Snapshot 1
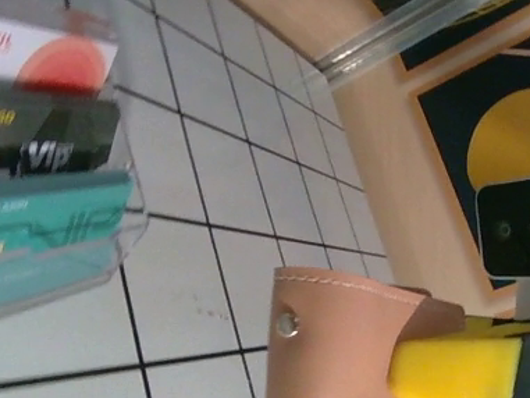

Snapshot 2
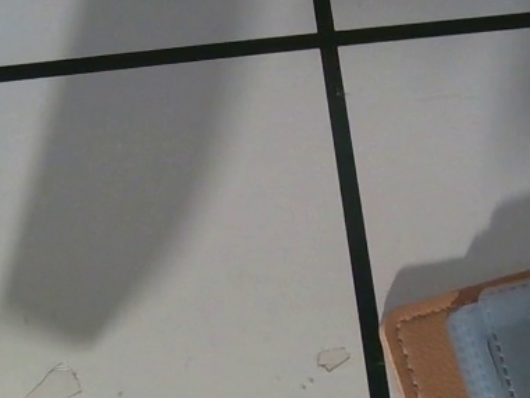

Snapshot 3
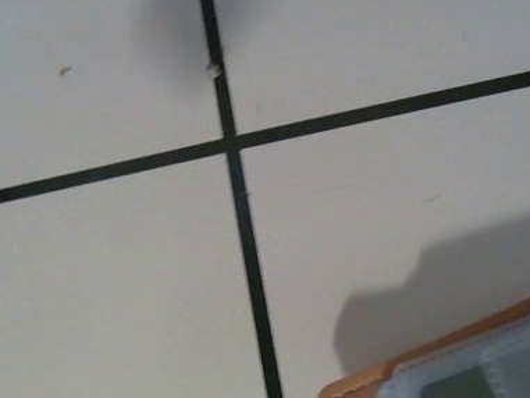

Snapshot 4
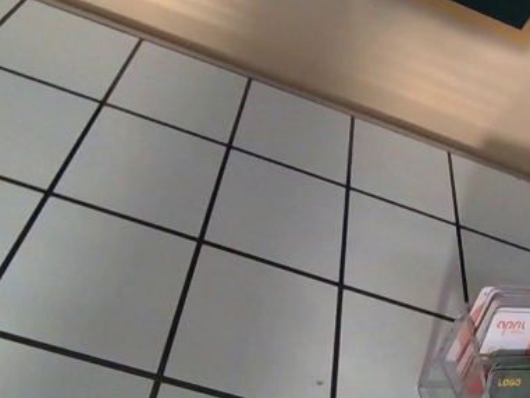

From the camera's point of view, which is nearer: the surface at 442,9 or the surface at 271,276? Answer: the surface at 271,276
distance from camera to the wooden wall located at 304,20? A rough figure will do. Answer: roughly 50 cm
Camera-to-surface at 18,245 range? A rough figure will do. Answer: roughly 32 cm
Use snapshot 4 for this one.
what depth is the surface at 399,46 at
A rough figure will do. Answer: roughly 50 cm
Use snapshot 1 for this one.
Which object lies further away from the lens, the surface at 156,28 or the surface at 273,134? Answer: the surface at 273,134
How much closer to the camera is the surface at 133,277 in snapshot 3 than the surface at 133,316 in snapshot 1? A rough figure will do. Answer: 19 cm
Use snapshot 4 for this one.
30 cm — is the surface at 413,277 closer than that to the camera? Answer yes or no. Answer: no
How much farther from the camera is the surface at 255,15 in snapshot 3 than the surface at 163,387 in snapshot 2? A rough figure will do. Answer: 4 cm
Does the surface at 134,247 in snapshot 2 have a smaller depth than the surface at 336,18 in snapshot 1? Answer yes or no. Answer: yes
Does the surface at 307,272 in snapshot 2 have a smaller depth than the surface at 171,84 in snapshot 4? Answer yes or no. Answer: yes
